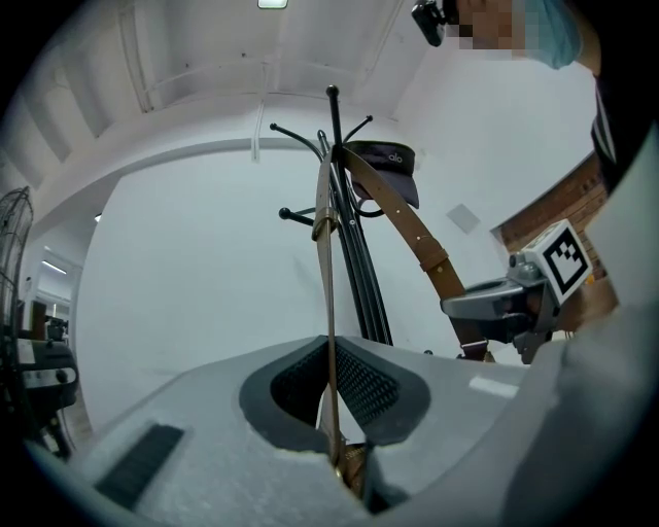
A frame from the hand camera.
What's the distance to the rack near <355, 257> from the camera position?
28.2 centimetres
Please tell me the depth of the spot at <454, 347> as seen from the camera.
56.3 centimetres
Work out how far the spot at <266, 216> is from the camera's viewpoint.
59.4 centimetres
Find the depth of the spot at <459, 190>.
93.8 centimetres
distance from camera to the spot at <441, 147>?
99.9 centimetres
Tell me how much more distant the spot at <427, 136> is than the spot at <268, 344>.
66.1 centimetres
